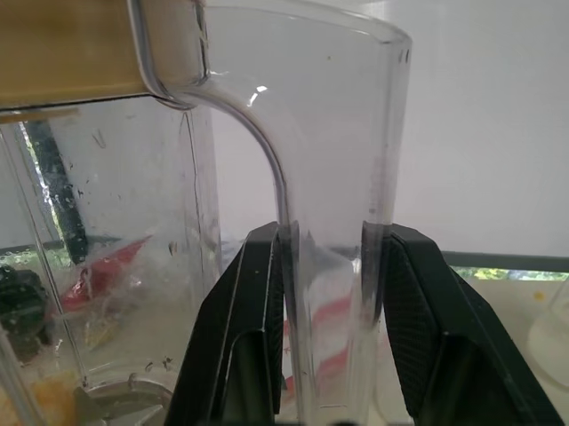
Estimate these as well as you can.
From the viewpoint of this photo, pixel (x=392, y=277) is 7.4 centimeters away.
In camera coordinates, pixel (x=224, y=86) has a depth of 7.0 centimeters.
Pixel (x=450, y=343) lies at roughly 6.2 centimeters from the camera.
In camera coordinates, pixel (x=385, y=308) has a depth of 8.2 centimeters.
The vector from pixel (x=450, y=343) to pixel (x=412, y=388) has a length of 1.5 centimeters.
